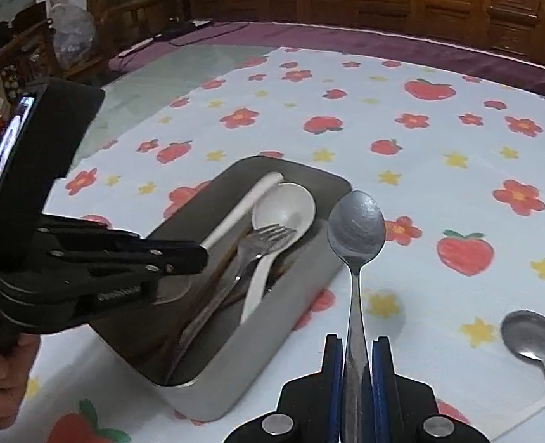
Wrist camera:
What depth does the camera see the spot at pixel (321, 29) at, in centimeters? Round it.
133 cm
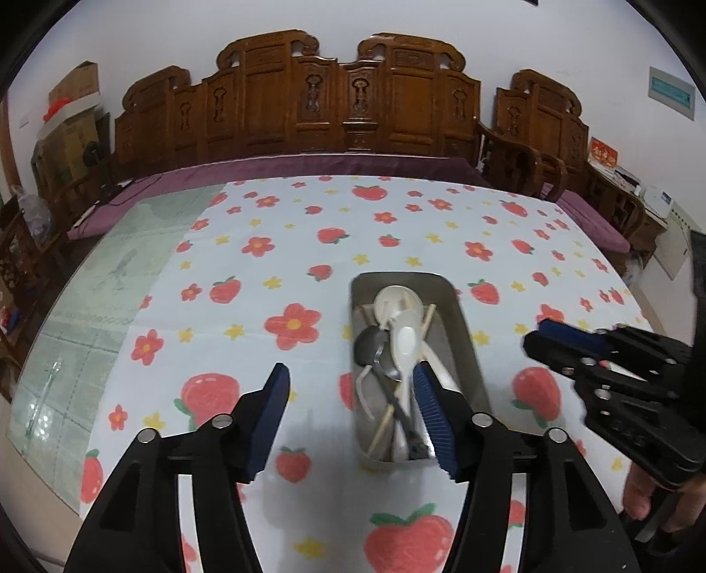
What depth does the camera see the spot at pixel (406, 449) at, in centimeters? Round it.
23 cm
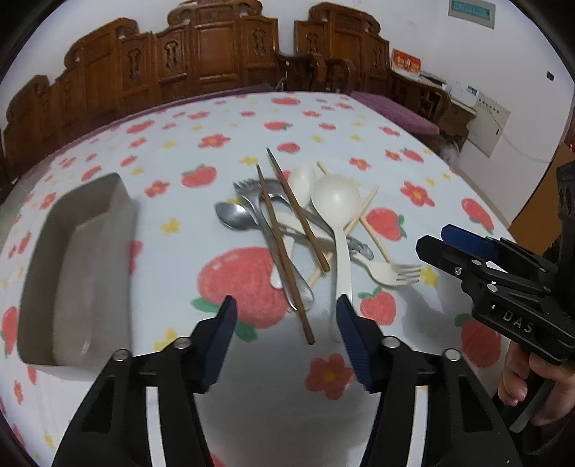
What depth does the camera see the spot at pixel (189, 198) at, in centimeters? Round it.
24 cm
